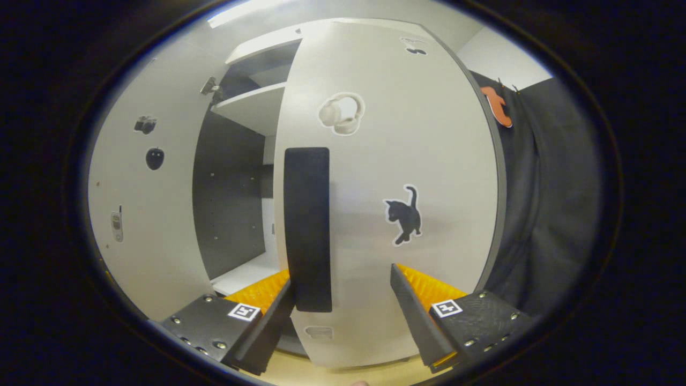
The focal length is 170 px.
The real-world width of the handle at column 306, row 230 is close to 3.2 centimeters.
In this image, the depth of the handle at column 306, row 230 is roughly 11.6 centimeters.
